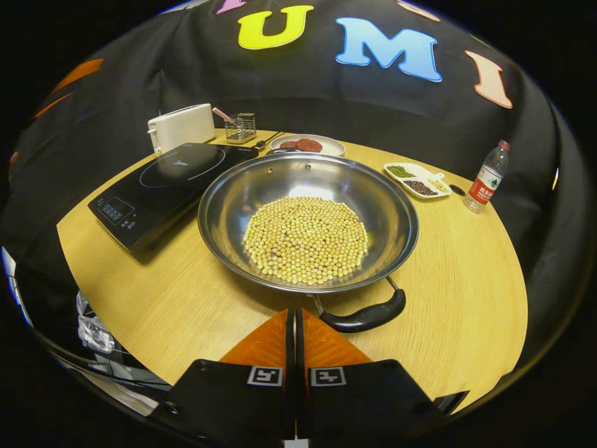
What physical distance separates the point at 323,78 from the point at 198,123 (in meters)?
0.452

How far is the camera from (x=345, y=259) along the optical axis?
0.239 meters

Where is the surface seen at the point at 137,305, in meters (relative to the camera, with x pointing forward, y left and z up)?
(0.173, 0.207, -0.117)

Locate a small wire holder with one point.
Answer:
(240,128)

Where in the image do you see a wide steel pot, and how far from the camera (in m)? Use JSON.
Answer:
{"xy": [387, 205], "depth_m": 0.265}

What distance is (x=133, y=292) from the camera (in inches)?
7.29

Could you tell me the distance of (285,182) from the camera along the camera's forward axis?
324 millimetres

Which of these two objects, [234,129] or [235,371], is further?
[234,129]

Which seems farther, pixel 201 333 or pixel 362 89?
pixel 362 89

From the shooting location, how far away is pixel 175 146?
18.91 inches

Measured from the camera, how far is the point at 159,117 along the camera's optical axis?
1.350ft

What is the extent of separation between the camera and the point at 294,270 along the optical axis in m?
0.227

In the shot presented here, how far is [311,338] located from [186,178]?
13.21 inches

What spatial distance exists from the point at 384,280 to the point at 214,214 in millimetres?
232

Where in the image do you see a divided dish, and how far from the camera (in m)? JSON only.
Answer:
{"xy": [417, 179], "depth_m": 0.425}

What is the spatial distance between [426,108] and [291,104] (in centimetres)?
48.2

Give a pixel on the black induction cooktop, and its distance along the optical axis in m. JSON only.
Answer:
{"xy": [170, 183], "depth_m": 0.294}

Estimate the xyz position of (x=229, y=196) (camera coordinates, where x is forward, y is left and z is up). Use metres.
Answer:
(0.263, 0.096, 0.043)

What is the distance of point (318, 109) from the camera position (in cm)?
59.9

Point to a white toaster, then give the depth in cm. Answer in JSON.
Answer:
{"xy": [183, 126], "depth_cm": 46.3}

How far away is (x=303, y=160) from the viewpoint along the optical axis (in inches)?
12.71

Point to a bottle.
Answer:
(486,178)
